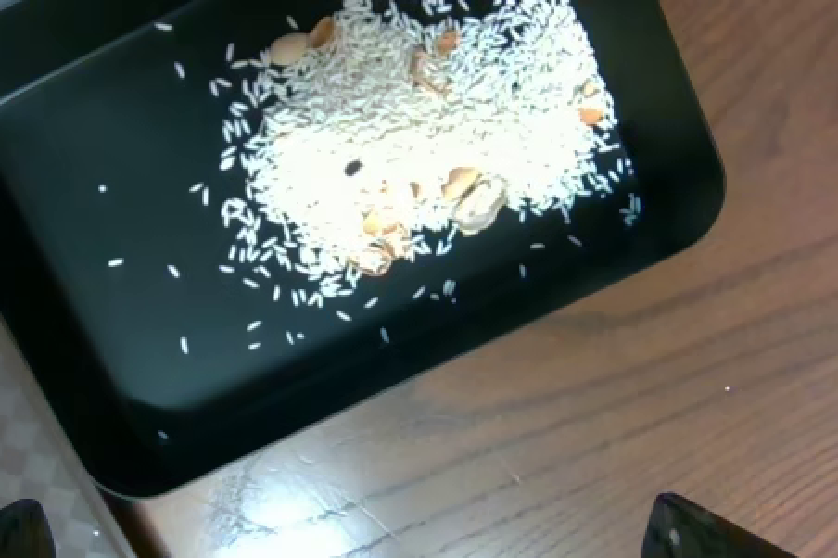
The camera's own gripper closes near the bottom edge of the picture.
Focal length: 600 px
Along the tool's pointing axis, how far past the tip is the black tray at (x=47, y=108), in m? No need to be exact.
For the fingertips to be even with the black tray at (x=47, y=108), the arm must advance 0.20 m.

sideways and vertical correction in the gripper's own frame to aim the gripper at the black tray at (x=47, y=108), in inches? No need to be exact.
Aligning the claw with the black tray at (x=47, y=108) in the gripper's own frame takes 5 in to the left and 2 in up.

